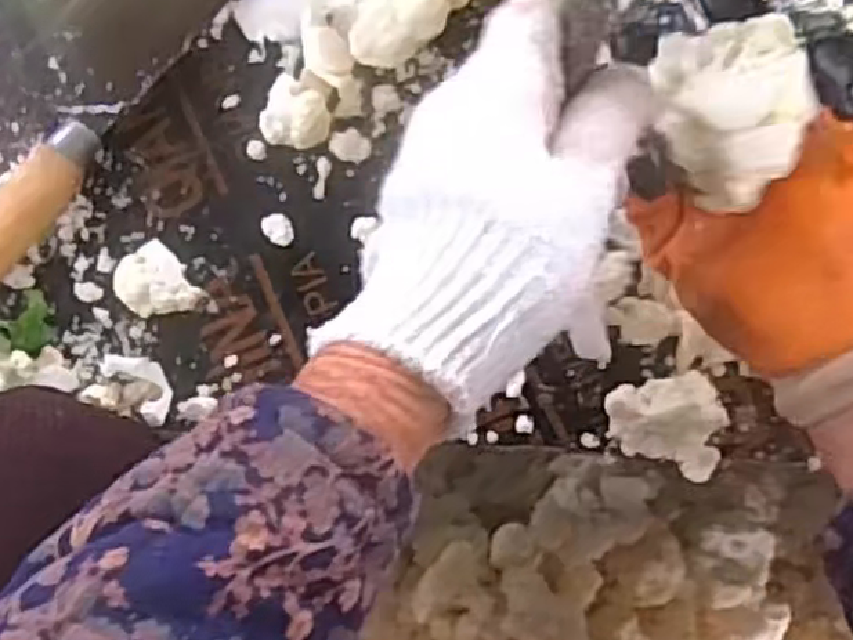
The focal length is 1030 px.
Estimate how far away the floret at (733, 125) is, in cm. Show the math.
Edge pixels: (733, 22), (733, 213)
Real size ≈ 7.1 cm
Size in pixels = 213 − 22 = 191 px
Depth = focal length × real size / size in pixels = 1030 × 7.1 / 191 = 38.3 cm
